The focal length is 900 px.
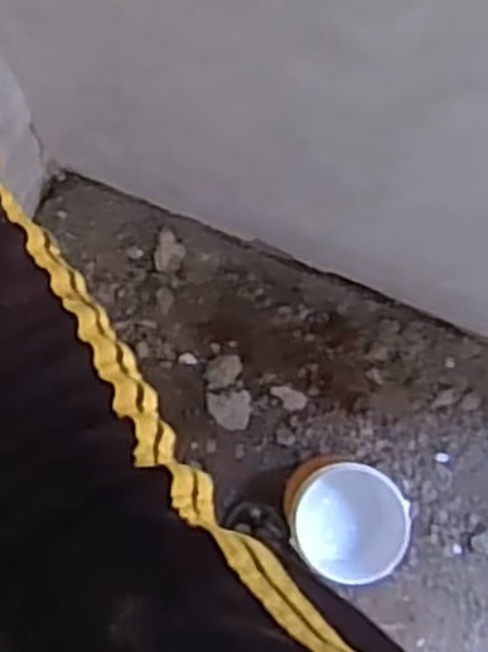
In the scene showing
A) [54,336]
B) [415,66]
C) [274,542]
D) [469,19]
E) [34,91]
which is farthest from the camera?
[274,542]

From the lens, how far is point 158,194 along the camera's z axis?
4.278ft

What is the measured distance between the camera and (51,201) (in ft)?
4.55

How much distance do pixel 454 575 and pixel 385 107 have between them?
86.8cm

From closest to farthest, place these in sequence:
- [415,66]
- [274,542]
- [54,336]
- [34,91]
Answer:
[54,336], [415,66], [34,91], [274,542]

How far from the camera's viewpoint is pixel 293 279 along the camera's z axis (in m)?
1.43

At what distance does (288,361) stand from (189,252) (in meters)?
0.22

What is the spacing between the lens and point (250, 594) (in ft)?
0.95

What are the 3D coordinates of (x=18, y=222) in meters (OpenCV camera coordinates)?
(-0.095, -0.043, 0.367)

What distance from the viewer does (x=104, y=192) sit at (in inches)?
54.78

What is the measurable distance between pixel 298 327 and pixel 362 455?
0.21 m

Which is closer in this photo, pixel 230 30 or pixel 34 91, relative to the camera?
pixel 230 30

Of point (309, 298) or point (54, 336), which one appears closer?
point (54, 336)

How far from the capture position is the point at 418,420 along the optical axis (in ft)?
4.62

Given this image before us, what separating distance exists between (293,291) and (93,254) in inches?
12.55

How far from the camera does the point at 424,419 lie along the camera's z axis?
1410 millimetres

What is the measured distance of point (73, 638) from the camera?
0.30 m

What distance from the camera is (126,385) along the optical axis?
1.186ft

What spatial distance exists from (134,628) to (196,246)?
3.767 feet

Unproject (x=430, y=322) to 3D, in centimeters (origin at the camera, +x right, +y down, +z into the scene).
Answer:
(27.5, -1.1, 139.3)

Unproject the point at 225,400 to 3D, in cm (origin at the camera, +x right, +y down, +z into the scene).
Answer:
(-3.1, 10.9, 139.2)

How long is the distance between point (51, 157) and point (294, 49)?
670 millimetres

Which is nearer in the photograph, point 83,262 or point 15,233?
point 15,233
